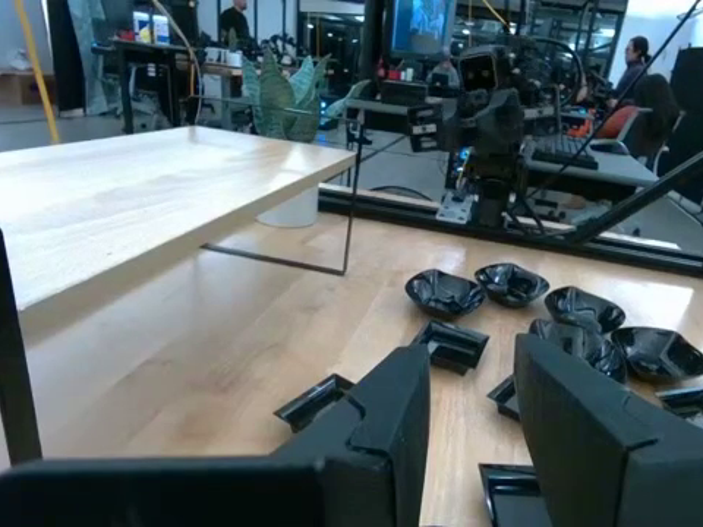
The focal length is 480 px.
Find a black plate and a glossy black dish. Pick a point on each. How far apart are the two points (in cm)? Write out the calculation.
Black plate: at (445, 294), depth ≈ 50.8 cm
Glossy black dish: at (664, 359), depth ≈ 43.0 cm
Difference across the image ≈ 20.3 cm
Depth difference = 50.8 - 43.0 = 7.8 cm
Straight-line distance = √(difference across the image² + depth difference²) = √(20.3² + 7.8²) = 21.7 cm
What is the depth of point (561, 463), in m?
0.079
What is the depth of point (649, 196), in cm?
69.4
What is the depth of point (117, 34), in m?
3.307
